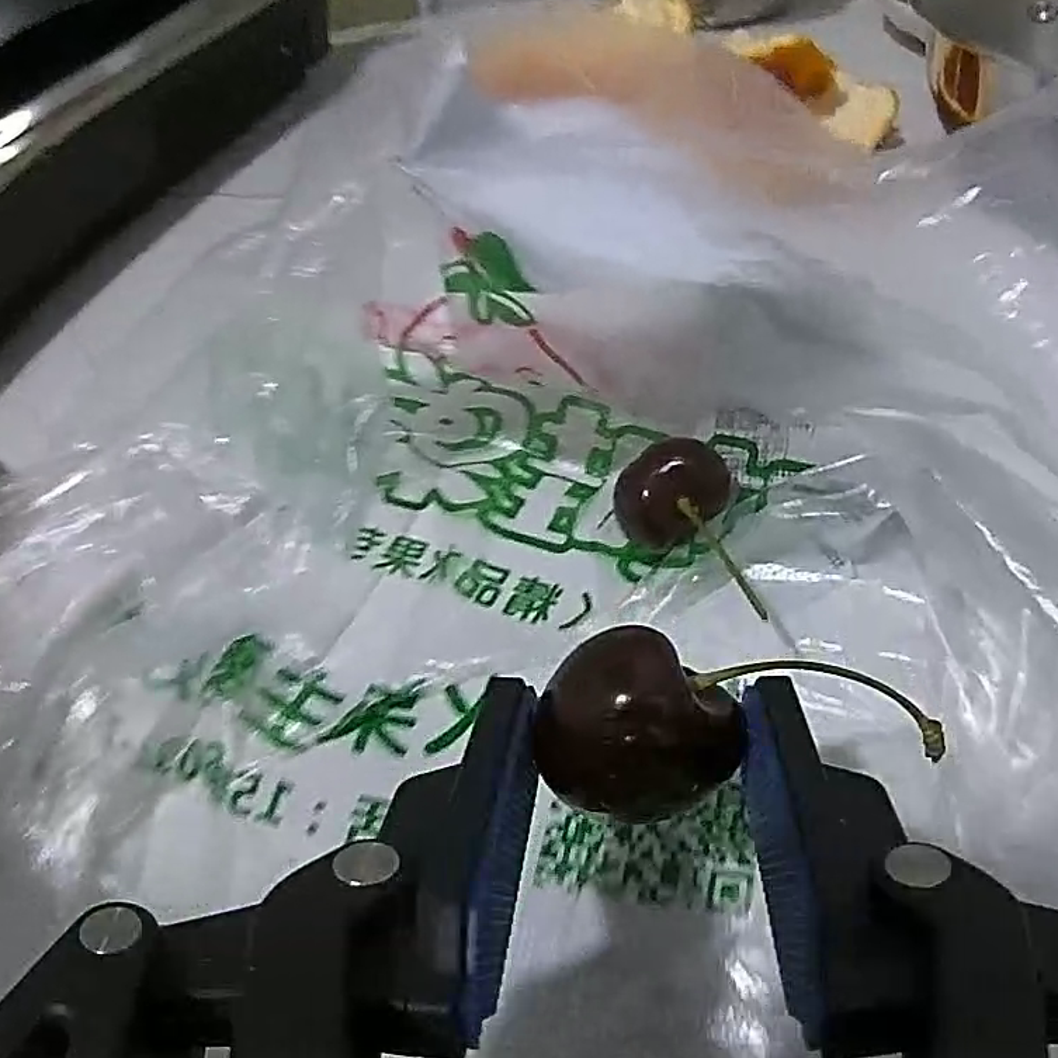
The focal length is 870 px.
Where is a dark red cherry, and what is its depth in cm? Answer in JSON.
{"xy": [637, 729], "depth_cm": 10.8}
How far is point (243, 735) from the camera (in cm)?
17.7
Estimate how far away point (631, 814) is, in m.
0.113
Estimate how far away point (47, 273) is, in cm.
34.9
